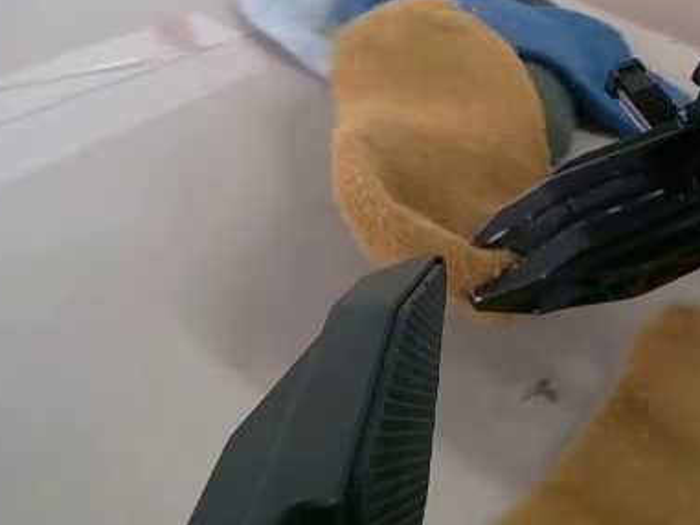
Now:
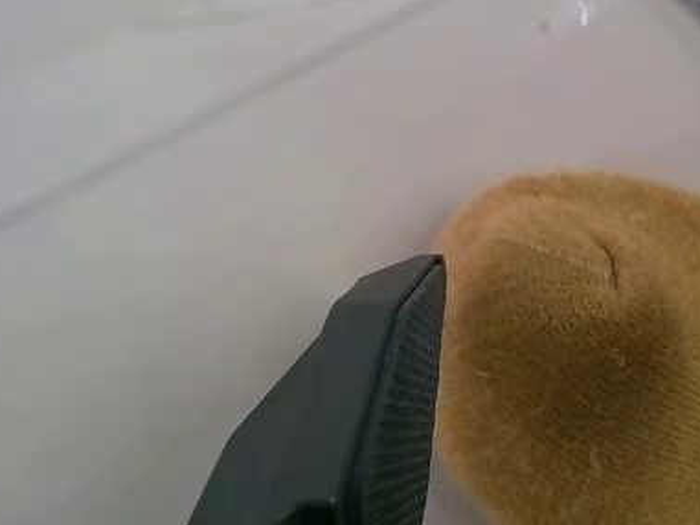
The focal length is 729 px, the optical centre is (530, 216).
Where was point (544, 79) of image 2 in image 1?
[194, 108]
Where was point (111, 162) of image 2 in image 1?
out of view
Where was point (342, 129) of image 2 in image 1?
[60, 133]
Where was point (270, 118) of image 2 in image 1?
[15, 131]
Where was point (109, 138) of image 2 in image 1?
out of view
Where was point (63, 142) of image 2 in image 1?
out of view
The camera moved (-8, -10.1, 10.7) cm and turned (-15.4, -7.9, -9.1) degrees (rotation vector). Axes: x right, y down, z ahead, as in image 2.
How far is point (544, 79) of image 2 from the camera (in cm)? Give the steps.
In image 1: (194, 108)
Lens distortion: small
Without the rotation = (194, 108) rotated by (15.4, 7.9, 9.1) degrees = (323, -141)
Parallax in x = 323 - 544 = -221 px
Pixels from centre = 323 - 530 = -207 px
Depth = (focal length · move right - pixels from centre · move ahead) / parallax = (729 · (-8) - (-207) · 10.7) / (-221) = (-5832 - (-2214.9)) / (-221) = -3617.1 / (-221) = 16.4 cm
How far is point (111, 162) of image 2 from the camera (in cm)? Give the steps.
In image 1: out of view, so can't triangulate
Depth by eye ≈ 12.7 cm
